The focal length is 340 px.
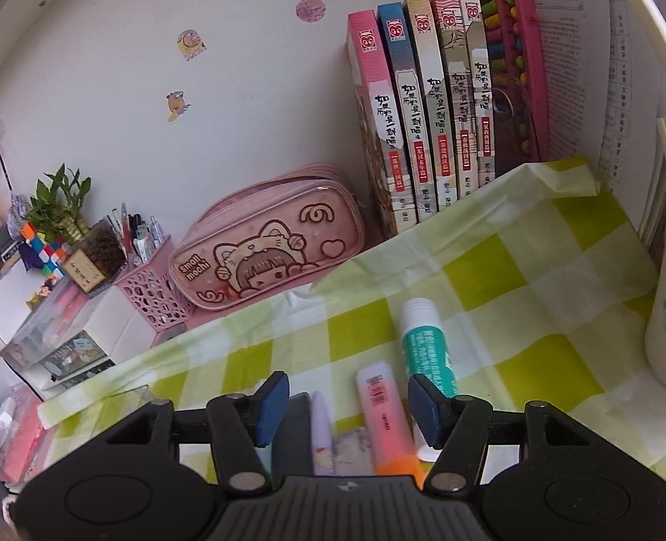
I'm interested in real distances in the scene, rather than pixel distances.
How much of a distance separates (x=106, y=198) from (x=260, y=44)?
28.3 cm

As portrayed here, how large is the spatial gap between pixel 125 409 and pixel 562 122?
53.4cm

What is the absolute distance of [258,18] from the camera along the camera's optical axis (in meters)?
0.298

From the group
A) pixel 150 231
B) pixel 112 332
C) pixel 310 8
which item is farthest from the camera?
pixel 150 231

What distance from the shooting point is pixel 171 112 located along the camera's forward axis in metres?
0.347

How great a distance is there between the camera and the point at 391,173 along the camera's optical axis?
0.783ft

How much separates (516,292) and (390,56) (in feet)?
0.630

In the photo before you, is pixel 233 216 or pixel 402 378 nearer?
pixel 402 378

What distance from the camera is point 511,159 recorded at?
29.0 centimetres

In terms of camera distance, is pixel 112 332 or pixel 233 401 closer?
pixel 233 401

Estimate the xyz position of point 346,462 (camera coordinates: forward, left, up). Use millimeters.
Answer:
(171, -7, -108)

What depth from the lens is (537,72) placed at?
233mm

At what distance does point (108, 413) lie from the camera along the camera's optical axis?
12.85 inches

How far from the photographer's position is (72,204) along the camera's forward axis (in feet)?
1.153

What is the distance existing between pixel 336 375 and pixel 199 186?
0.295 metres

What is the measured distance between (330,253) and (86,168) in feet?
1.173

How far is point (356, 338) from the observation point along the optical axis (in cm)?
26.9

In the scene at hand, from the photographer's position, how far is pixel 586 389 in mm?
144

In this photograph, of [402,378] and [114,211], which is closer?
[402,378]

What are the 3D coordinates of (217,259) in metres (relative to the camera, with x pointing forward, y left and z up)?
(0.351, 0.123, 0.013)

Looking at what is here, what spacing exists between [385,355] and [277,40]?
0.341 metres

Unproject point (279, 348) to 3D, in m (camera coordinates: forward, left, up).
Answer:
(0.298, 0.048, -0.069)

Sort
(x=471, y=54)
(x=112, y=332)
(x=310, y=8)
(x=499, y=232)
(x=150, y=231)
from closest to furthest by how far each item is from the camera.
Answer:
(x=471, y=54)
(x=499, y=232)
(x=310, y=8)
(x=112, y=332)
(x=150, y=231)
